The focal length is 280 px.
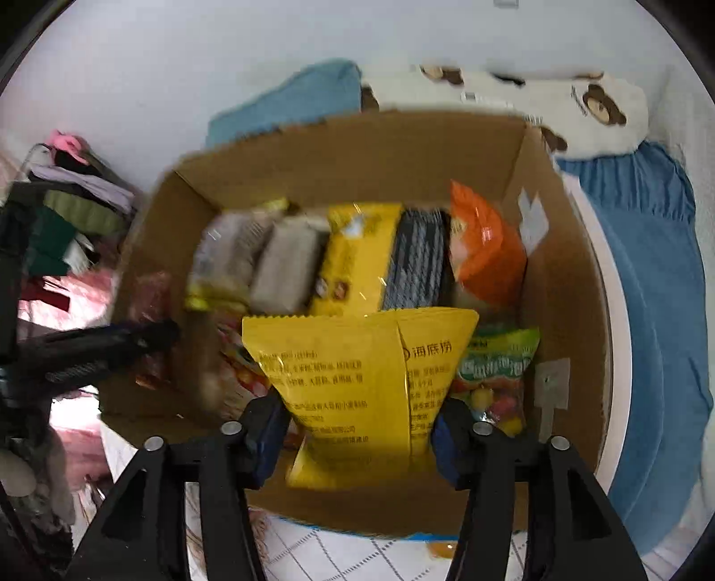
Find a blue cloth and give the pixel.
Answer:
(648, 291)

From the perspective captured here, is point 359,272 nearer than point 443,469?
No

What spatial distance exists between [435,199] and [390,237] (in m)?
0.081

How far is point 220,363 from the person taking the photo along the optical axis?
21.2 centimetres

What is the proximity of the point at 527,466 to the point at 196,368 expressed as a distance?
0.268 metres

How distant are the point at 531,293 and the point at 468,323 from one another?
4.65 inches

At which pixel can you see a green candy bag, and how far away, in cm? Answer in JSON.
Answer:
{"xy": [496, 362], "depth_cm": 15.7}

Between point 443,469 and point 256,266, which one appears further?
point 256,266

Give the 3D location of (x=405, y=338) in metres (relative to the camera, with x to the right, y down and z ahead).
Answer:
(0.016, 0.011, 0.090)

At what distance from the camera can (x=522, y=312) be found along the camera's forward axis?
184mm

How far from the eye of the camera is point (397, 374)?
89 mm

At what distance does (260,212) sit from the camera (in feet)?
0.833

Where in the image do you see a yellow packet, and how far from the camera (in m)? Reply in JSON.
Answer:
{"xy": [358, 371], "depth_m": 0.090}

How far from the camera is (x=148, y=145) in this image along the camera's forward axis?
0.988 m

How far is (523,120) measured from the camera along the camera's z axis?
0.459 ft

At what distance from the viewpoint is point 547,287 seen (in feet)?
0.488

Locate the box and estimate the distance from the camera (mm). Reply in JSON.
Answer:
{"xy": [358, 157], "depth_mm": 203}

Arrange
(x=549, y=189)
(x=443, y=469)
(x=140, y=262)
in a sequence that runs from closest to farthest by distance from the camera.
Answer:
(x=443, y=469), (x=549, y=189), (x=140, y=262)

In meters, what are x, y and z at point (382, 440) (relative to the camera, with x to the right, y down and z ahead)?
(0.010, 0.050, 0.093)

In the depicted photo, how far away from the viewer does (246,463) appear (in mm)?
66

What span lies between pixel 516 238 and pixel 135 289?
31.4cm
